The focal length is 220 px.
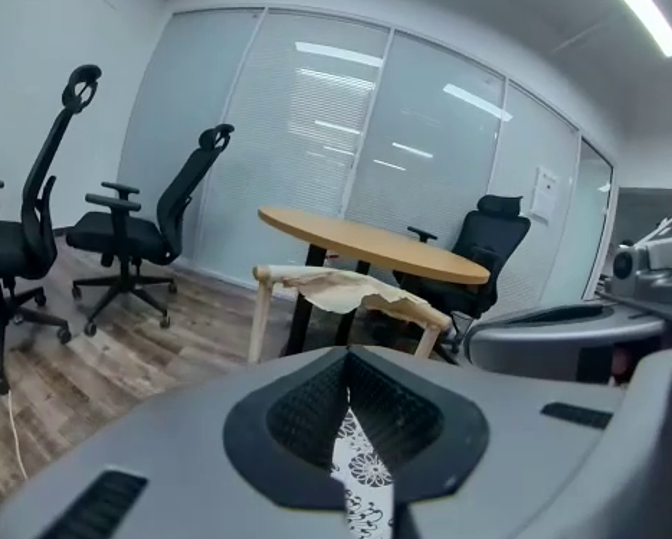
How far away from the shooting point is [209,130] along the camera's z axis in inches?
40.52

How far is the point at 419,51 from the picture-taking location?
1.104m

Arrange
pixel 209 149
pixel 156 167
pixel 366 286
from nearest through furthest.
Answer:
pixel 366 286 < pixel 209 149 < pixel 156 167

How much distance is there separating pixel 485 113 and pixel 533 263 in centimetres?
140.2

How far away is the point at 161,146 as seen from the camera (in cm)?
134.7

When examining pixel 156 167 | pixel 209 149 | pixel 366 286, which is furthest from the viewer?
pixel 156 167

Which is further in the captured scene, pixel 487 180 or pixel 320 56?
pixel 487 180

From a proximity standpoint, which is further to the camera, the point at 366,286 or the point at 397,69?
the point at 397,69

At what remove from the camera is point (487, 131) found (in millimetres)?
1284

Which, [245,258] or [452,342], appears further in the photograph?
[245,258]

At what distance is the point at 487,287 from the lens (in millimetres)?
1060

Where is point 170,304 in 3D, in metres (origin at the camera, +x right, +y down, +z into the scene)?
(-0.998, 0.243, 1.152)

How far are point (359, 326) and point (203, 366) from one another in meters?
1.006

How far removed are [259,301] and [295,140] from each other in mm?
1365

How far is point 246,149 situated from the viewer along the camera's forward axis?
138.0cm

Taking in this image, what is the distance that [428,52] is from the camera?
1.103 metres

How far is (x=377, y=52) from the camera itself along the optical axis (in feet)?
3.711

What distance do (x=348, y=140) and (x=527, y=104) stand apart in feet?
5.552

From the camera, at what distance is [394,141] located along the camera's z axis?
52.80 inches

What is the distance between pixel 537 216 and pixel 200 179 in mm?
2544

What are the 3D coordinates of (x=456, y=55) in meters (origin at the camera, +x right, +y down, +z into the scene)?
(0.986, -1.680, 1.092)

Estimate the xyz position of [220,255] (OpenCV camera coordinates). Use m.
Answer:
(-0.923, -0.090, 1.631)

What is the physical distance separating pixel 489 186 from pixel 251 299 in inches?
80.30
